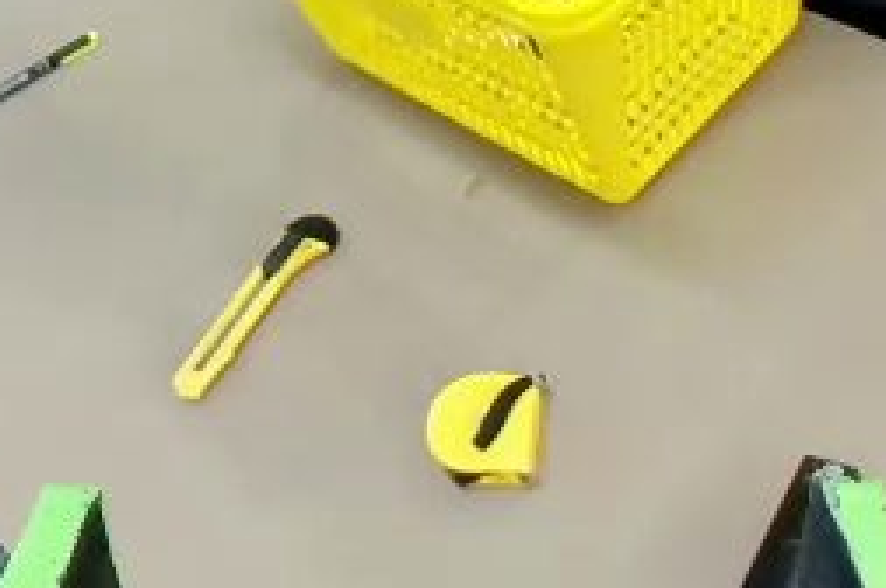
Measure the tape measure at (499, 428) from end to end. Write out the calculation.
Actual size ≈ 5.9 cm
Opposite edges: (428, 428), (541, 428)
Size in pixels = 541 − 428 = 113 px
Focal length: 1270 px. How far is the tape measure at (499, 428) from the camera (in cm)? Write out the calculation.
Distance from the camera = focal length × actual size ÷ size in pixels = 1270 × 5.9 ÷ 113 = 66.3 cm
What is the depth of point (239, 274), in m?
0.792
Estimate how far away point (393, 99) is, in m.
0.869
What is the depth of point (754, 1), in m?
0.723
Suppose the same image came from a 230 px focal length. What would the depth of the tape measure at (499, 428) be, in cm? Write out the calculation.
Distance from the camera = focal length × actual size ÷ size in pixels = 230 × 5.9 ÷ 113 = 12.0 cm
